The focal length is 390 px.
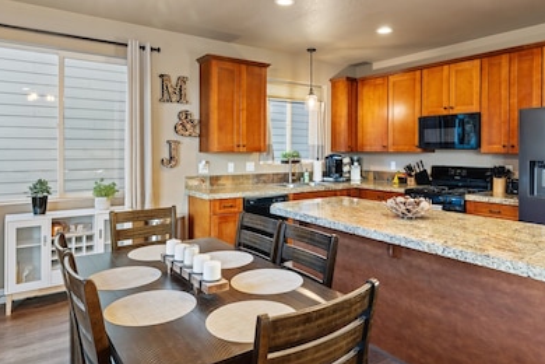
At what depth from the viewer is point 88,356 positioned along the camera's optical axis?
1.40m

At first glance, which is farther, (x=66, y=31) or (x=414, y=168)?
(x=414, y=168)

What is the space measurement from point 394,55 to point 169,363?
5.01 metres

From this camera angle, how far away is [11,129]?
144 inches

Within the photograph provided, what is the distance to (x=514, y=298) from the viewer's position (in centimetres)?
178

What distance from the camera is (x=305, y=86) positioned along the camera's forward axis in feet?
17.7

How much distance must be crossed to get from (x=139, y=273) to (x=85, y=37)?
9.51 ft

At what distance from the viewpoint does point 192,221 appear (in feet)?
14.6

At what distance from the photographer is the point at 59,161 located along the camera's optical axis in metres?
3.86

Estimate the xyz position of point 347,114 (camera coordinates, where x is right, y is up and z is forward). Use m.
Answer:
(1.09, 0.99, 5.45)

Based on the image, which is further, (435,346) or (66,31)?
(66,31)

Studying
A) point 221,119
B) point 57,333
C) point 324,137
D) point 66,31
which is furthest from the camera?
point 324,137

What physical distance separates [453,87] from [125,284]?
156 inches

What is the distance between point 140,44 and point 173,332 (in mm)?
3430

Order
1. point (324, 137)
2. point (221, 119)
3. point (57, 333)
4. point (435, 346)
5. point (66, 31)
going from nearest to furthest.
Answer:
point (435, 346), point (57, 333), point (66, 31), point (221, 119), point (324, 137)

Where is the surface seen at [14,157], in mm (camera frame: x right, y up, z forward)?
(-2346, 241, 3674)

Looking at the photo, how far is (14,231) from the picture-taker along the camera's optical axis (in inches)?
136

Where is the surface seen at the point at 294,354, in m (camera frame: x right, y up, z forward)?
(0.06, -0.43, 1.02)

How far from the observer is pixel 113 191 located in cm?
386

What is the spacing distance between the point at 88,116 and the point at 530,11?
173 inches

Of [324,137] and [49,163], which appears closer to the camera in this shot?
[49,163]

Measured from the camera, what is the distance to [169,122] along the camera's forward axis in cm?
433

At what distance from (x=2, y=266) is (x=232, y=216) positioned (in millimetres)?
2077
